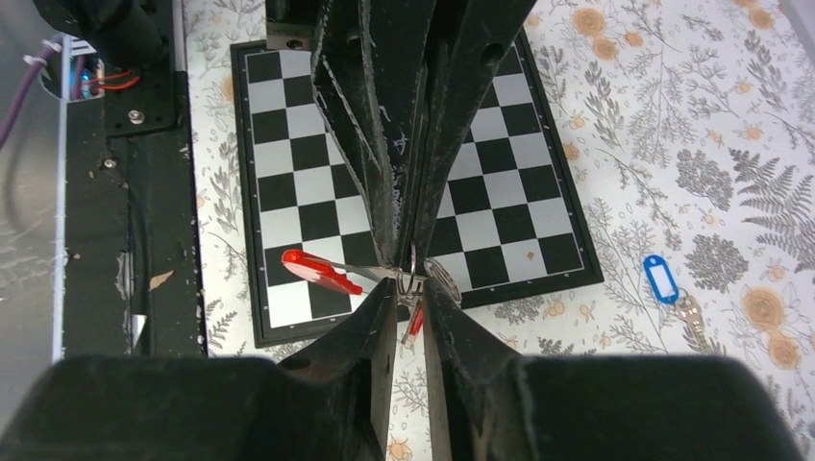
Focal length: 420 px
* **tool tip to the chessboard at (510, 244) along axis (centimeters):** 16
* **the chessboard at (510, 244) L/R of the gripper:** right
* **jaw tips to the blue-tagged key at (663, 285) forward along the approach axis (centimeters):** 14
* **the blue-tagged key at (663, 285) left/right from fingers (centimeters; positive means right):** +24
